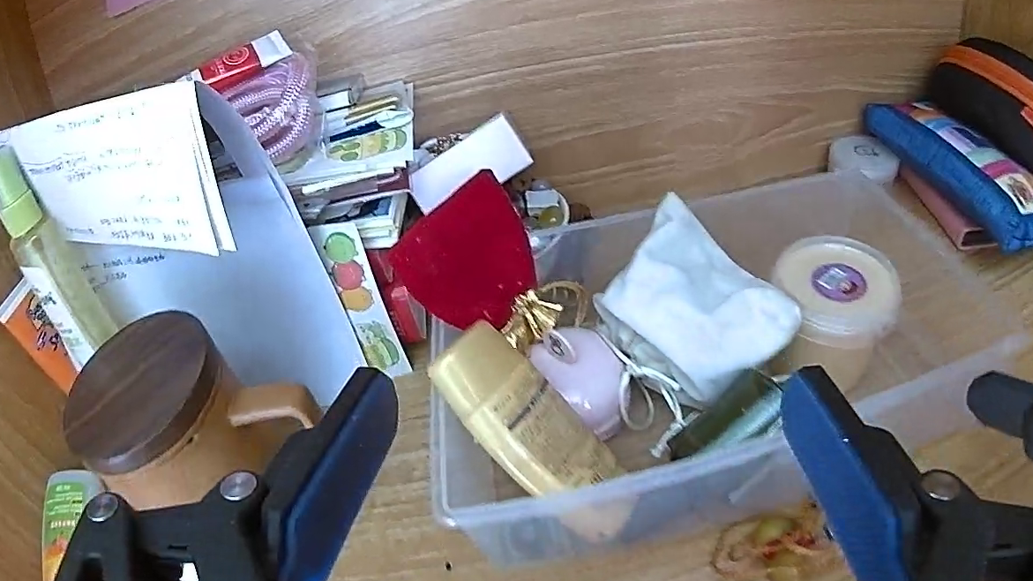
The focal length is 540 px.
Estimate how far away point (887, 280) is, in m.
0.240
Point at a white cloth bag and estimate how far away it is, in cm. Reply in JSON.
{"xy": [698, 300], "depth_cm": 24.4}
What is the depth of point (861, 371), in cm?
25.0
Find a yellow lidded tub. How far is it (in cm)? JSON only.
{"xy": [834, 293], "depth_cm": 23.8}
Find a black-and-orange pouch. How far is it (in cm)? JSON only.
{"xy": [1014, 107], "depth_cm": 31.4}
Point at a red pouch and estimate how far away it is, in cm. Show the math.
Location: (467, 258)
Endpoints: (433, 211), (536, 340)
Size in pixels = √((536 − 433)² + (340 − 211)²) = 165 px
Physical size ≈ 7.9 cm
Distance = focal length × physical size ÷ size in pixels = 540 × 7.9 ÷ 165 = 25.9 cm
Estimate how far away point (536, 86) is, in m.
0.361
